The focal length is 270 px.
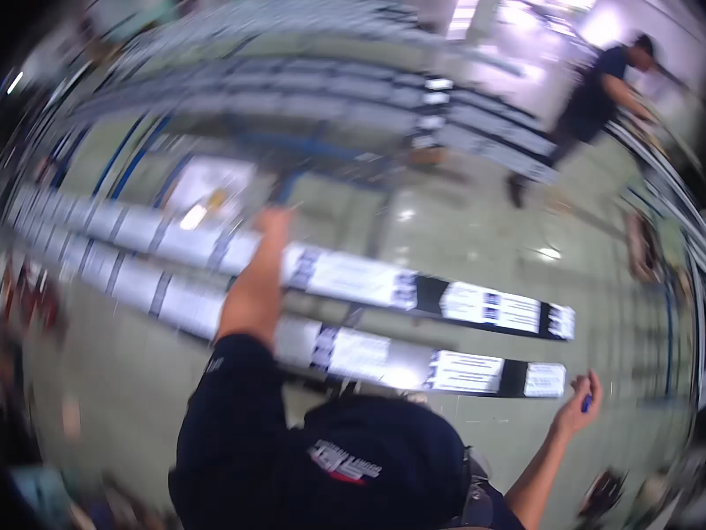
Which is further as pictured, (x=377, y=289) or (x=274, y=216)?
(x=377, y=289)

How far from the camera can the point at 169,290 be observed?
62.9cm

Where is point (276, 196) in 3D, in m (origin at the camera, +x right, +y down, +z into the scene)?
(-0.255, -0.226, 0.862)

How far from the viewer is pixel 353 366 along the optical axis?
59.1 centimetres

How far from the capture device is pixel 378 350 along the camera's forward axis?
0.611 metres

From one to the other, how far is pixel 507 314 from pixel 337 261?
482 mm

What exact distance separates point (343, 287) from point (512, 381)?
1.718 feet

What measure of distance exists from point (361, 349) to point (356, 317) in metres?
0.100

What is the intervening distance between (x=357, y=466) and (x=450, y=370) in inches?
18.47

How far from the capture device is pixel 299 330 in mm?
614

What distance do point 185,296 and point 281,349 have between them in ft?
1.029

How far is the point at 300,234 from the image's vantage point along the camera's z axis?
4.826ft

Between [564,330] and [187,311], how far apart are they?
3.564ft

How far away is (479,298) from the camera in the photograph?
0.667m

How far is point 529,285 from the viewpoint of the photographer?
1.610 m

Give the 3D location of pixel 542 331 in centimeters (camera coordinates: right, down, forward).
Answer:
(55.1, 19.4, 63.3)

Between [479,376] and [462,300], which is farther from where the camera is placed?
[462,300]

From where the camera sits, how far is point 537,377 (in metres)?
0.583

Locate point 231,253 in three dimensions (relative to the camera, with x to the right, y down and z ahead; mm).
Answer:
(-331, -33, 689)

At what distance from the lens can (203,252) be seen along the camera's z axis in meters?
0.661
